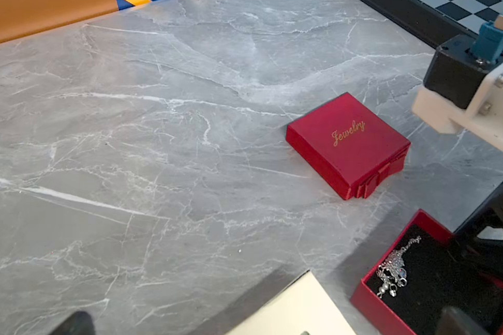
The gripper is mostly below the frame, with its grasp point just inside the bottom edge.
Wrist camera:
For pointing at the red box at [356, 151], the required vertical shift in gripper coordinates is down.
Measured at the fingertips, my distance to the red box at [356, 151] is 243 millimetres.
